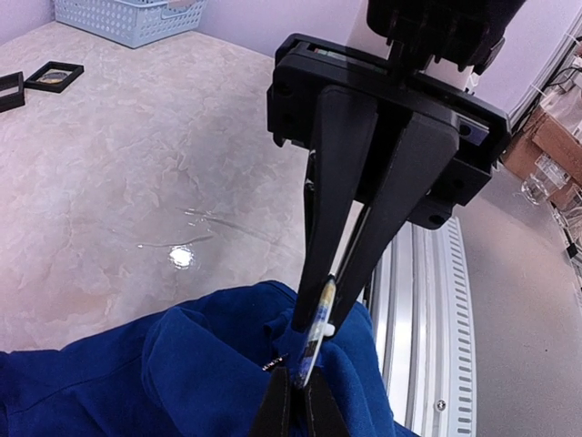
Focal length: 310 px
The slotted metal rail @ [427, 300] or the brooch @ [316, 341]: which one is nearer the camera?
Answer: the brooch
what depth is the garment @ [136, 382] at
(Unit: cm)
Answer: 17.3 centimetres
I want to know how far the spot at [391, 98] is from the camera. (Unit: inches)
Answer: 4.0 inches
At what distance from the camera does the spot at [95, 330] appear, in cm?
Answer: 18.9 centimetres
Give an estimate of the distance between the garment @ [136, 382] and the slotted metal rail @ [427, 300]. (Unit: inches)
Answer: 11.0 inches
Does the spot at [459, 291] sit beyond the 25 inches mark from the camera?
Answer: no
